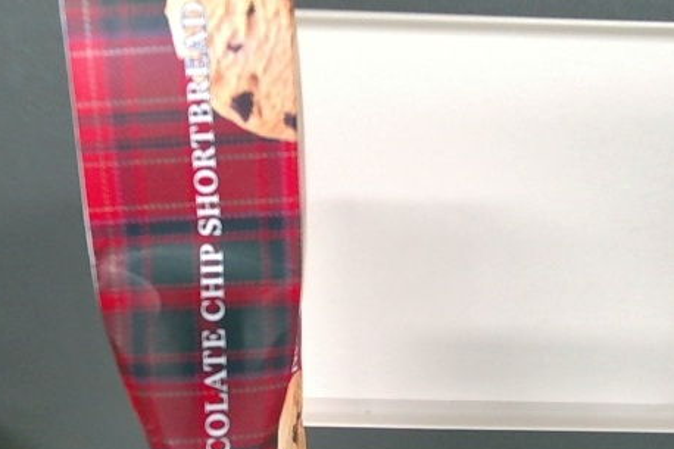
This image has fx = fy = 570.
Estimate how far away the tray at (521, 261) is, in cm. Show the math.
Actual size ≈ 27.7 cm
Edge pixels: (514, 427), (520, 19)
Size in pixels = √((520 - 514)² + (427 - 19)²) = 408 px
Distance from the camera = focal length × actual size / size in pixels = 570 × 27.7 / 408 = 38.7 cm
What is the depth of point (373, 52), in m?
0.361
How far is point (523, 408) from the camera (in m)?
0.413
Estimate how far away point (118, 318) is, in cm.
9.6
